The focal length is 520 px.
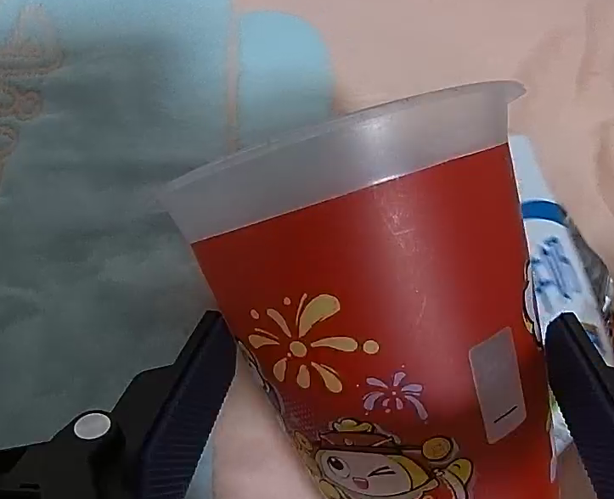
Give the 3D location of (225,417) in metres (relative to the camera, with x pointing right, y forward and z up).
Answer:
(-0.024, 0.145, -0.048)

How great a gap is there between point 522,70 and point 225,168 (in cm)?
23.7

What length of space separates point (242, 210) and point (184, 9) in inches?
5.16

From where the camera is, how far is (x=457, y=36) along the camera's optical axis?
0.243m

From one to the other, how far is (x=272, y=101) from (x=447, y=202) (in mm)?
121

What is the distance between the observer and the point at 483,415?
0.090 meters

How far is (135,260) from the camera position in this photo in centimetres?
14.7

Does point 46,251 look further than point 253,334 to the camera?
Yes

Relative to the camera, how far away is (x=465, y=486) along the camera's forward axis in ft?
0.306

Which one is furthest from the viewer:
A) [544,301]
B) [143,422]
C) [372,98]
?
[372,98]

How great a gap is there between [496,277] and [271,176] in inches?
1.67

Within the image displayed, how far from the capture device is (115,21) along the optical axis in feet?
0.540

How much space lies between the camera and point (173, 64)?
0.563 feet

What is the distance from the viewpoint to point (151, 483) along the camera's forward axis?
2.95 inches

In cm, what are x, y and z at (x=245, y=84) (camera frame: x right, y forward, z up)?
(-2.4, 18.4, 5.9)

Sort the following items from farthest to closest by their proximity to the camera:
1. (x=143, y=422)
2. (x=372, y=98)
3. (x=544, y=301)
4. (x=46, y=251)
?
(x=372, y=98) > (x=544, y=301) > (x=46, y=251) > (x=143, y=422)

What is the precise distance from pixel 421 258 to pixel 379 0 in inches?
7.35

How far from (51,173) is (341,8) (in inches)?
5.73

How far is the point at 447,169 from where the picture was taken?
8.0 centimetres

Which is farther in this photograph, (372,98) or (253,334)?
(372,98)

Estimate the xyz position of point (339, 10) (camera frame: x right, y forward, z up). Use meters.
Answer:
(0.012, 0.215, 0.105)

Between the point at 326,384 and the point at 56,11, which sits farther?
the point at 56,11

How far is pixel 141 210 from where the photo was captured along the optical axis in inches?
5.98
